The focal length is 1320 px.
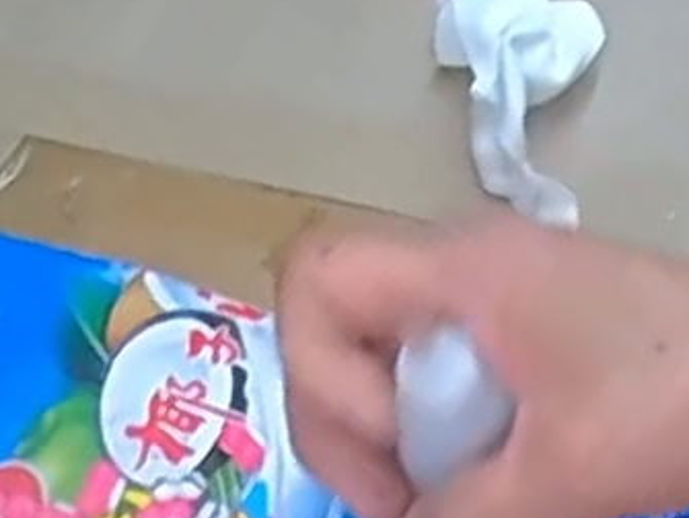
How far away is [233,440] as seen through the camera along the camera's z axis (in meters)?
0.361

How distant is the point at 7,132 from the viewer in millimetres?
448

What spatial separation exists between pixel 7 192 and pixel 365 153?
0.381ft

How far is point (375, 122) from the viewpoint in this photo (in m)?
0.416

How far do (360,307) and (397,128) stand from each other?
149mm

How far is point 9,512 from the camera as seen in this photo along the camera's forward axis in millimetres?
361

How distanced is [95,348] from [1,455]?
0.126ft

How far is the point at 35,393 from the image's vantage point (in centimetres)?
38.3

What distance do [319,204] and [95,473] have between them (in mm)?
104

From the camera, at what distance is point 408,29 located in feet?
1.425

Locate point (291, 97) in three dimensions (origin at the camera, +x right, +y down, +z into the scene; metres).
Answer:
(-0.017, -0.053, 0.430)

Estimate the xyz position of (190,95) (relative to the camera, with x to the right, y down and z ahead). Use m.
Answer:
(-0.051, -0.054, 0.441)

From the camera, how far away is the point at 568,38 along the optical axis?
0.400 meters

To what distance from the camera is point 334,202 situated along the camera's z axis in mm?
408

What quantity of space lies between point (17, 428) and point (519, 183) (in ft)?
0.517

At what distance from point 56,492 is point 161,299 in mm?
63

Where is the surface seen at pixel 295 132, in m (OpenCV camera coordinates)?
(-0.015, -0.041, 0.423)

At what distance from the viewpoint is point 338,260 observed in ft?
0.905
